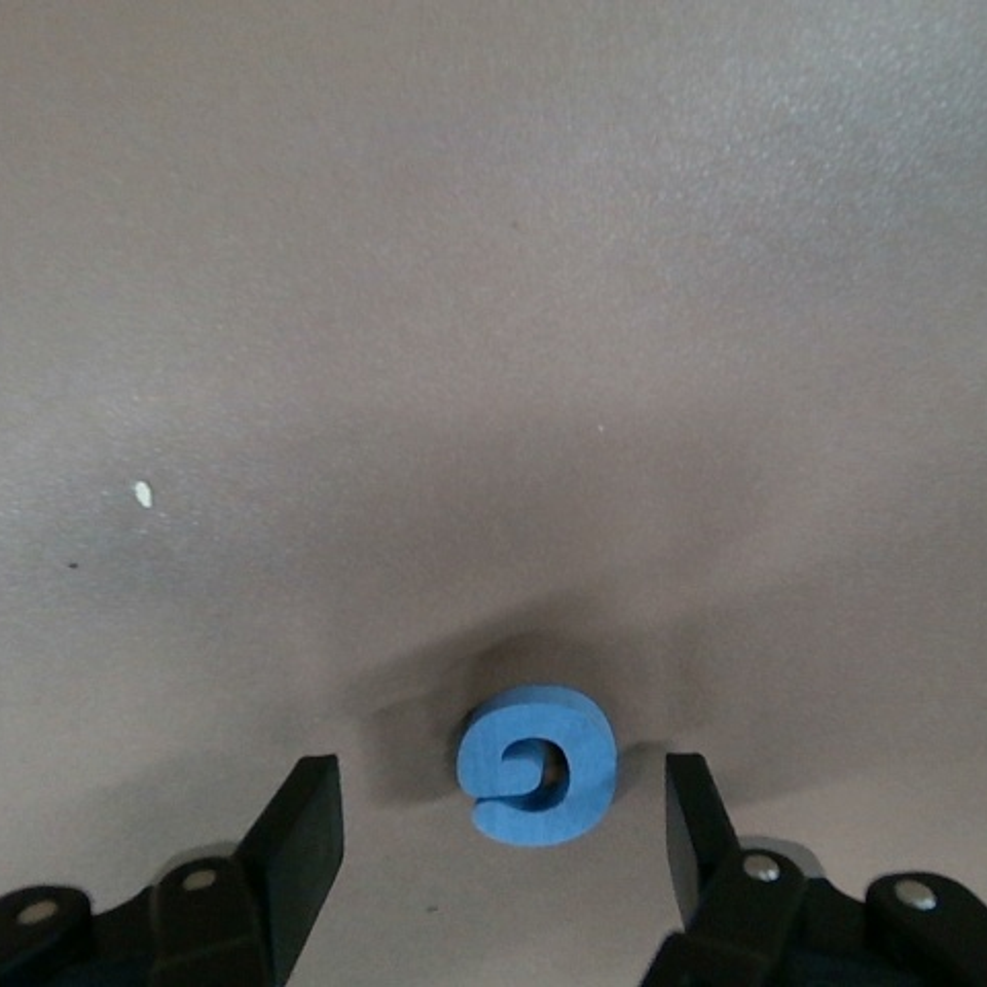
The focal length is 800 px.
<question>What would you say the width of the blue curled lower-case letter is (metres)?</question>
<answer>Edge to edge, the blue curled lower-case letter spans 0.032 metres.</answer>
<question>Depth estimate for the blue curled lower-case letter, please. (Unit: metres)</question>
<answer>The blue curled lower-case letter has a depth from the camera of 0.157 metres.</answer>
